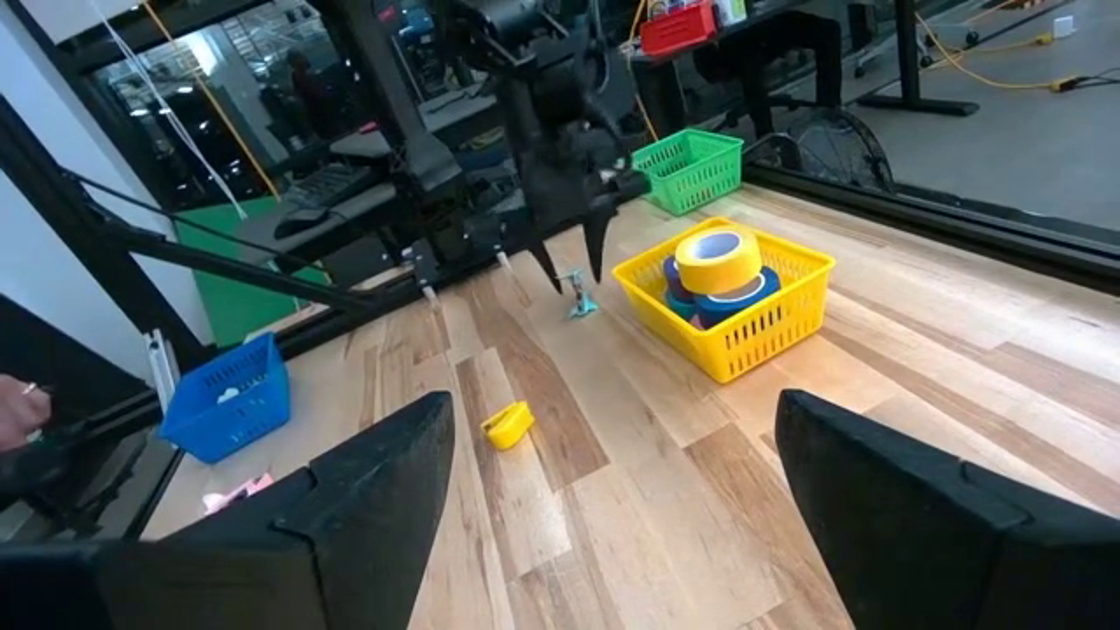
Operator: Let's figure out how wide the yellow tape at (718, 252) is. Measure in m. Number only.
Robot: 0.056
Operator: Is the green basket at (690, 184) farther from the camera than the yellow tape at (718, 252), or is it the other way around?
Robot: green basket
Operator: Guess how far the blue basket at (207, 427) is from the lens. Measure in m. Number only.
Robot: 0.566
